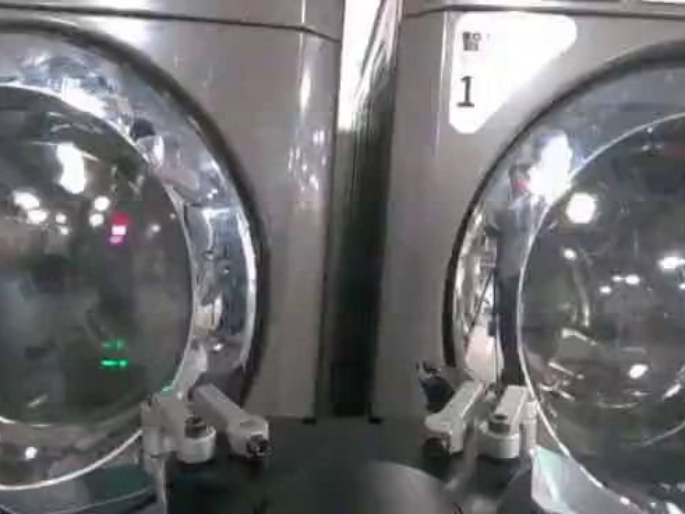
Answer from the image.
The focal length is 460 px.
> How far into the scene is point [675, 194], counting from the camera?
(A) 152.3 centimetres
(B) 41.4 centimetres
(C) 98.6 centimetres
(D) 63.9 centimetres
D
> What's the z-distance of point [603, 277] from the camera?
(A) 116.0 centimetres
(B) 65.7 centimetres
B
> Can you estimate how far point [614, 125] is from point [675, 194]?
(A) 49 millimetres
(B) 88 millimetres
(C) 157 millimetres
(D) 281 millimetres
C
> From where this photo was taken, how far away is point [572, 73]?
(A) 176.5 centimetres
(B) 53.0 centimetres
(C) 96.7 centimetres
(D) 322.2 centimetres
B
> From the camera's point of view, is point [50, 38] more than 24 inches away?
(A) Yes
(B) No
B
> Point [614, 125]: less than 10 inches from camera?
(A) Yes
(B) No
B
